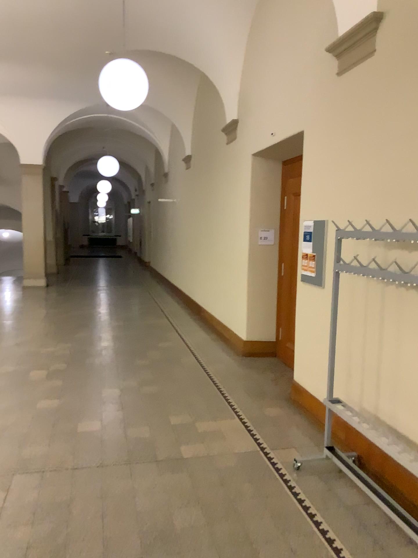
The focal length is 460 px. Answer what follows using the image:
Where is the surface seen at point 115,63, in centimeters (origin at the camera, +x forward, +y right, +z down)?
(468, -94, -212)

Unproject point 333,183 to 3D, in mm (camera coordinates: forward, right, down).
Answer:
(3914, 1060, -760)

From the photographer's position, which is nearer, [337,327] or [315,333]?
[337,327]

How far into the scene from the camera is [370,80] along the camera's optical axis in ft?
11.0

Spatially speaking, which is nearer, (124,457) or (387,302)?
(387,302)

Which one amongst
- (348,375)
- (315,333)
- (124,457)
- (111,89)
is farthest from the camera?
(111,89)

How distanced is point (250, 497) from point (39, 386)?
2.72 m

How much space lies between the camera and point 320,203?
415cm

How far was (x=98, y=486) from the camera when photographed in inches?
121

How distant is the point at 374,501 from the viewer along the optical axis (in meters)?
2.96

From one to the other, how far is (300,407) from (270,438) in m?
0.69

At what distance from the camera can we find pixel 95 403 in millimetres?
4422

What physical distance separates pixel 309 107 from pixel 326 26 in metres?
0.67

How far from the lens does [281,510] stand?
2.86m

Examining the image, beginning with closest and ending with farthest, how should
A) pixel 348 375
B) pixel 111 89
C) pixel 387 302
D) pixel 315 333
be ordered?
1. pixel 387 302
2. pixel 348 375
3. pixel 315 333
4. pixel 111 89

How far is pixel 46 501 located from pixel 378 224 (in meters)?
2.87

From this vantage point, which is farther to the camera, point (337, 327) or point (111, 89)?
point (111, 89)

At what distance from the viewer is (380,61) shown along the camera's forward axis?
3213mm

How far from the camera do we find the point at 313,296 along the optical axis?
169 inches

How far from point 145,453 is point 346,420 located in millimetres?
1522

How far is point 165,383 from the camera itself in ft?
16.3

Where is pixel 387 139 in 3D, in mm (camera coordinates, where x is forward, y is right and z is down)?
(3162, 1229, -912)

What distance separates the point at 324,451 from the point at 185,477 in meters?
1.14
